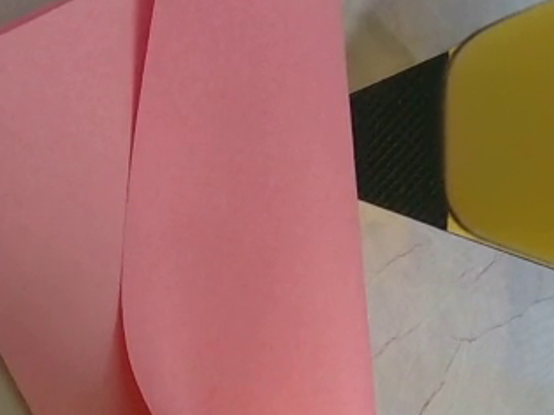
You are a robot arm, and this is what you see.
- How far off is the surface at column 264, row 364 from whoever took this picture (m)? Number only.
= 0.103
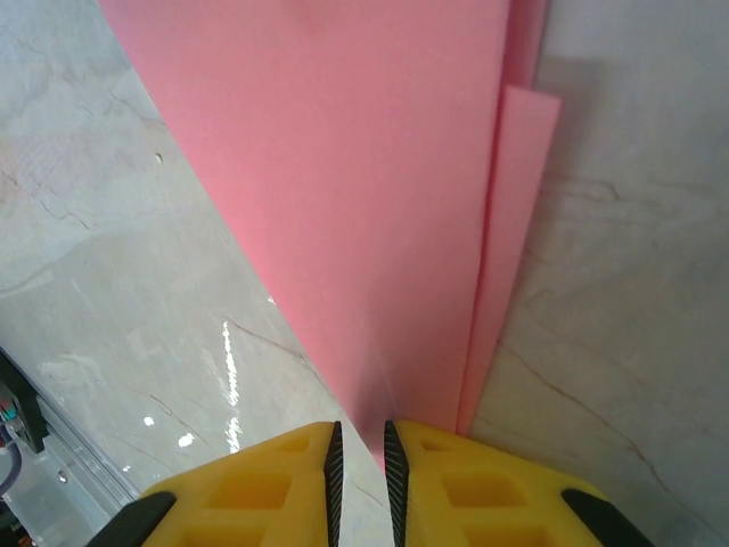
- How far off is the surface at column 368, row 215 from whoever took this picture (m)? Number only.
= 0.074
